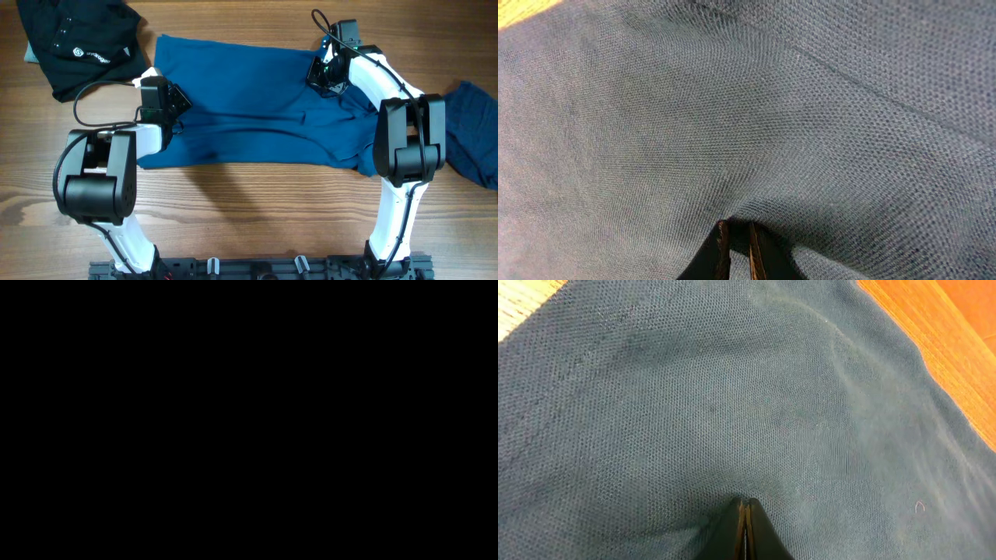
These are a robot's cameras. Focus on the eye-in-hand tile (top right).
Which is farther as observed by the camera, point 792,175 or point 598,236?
point 598,236

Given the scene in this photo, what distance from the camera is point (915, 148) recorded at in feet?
0.23

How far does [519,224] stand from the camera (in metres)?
0.16

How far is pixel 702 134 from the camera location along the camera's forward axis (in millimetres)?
98

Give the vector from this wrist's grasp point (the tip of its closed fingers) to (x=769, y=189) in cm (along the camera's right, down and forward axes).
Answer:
(0.9, -1.7, -0.7)

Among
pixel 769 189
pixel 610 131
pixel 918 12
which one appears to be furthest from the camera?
pixel 610 131

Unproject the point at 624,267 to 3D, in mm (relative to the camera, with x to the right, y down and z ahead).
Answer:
(-64, 69, 133)

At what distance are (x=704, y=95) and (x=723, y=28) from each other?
0.02m

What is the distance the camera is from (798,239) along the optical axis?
8.6cm

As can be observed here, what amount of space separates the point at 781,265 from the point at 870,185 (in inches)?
1.45

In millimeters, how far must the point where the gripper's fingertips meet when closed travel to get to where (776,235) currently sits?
13

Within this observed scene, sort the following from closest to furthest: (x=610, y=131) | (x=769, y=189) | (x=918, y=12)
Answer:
(x=918, y=12)
(x=769, y=189)
(x=610, y=131)

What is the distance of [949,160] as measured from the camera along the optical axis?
6.8 cm

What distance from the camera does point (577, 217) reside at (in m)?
0.14

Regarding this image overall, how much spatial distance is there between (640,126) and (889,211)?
9.8cm

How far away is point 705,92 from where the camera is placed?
0.09 meters

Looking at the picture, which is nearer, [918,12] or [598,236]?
[918,12]

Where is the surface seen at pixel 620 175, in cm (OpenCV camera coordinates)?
(-5.9, 1.7, 12.0)

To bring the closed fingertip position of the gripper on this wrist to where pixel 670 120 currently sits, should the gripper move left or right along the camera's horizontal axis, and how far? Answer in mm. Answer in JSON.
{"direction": "left", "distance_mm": 30}

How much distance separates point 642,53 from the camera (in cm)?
10.1

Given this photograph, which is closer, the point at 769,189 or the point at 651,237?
the point at 769,189

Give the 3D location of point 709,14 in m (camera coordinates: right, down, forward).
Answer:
(-0.012, -0.042, 0.085)

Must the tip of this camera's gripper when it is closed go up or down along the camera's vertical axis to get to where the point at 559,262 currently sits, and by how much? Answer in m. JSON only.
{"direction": "down", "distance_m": 0.042}

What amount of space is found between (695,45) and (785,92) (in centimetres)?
3.8

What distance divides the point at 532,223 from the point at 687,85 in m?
0.15

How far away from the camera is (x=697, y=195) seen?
0.336 ft

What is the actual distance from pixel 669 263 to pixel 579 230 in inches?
2.44
